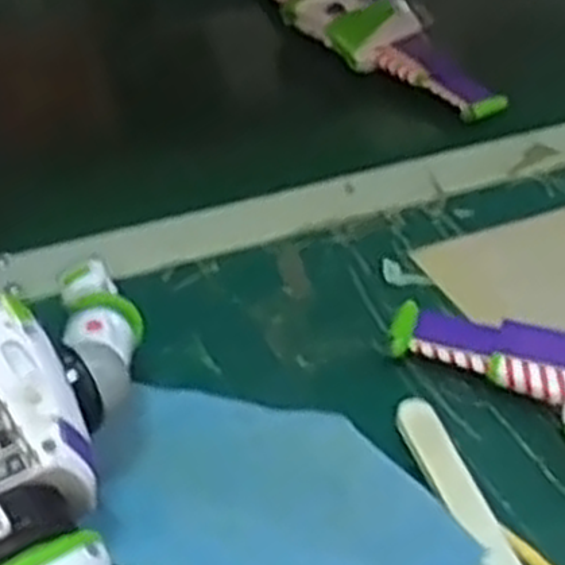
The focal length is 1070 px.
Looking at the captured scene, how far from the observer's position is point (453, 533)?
472 mm

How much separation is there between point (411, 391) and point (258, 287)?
11.6cm

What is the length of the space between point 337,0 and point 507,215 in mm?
252

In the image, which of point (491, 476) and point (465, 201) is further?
point (465, 201)

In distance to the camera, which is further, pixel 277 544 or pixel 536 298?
pixel 536 298

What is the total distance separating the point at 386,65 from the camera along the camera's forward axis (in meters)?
0.806

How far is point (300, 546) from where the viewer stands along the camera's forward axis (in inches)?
18.73

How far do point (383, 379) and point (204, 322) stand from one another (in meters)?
0.104

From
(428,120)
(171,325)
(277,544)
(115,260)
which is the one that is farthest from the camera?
(428,120)

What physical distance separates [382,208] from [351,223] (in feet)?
0.104

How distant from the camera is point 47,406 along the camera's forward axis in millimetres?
419

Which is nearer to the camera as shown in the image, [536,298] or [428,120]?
[536,298]

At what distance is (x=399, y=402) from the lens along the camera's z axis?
0.532 m

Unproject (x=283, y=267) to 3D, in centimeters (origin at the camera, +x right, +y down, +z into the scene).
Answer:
(0.1, -0.9, 63.0)

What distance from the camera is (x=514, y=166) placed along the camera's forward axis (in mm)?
732

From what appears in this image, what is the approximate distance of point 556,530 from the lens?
495 mm

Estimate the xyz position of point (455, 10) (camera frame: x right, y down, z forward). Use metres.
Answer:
(0.205, -0.324, 1.270)

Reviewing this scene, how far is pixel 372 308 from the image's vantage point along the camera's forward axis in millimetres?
608

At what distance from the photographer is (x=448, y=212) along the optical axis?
2.240 ft

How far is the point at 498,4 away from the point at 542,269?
69.0 centimetres

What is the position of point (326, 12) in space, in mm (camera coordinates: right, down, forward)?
(35, -208, 827)

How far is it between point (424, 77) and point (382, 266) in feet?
0.694

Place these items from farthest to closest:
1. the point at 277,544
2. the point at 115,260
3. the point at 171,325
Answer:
the point at 115,260
the point at 171,325
the point at 277,544
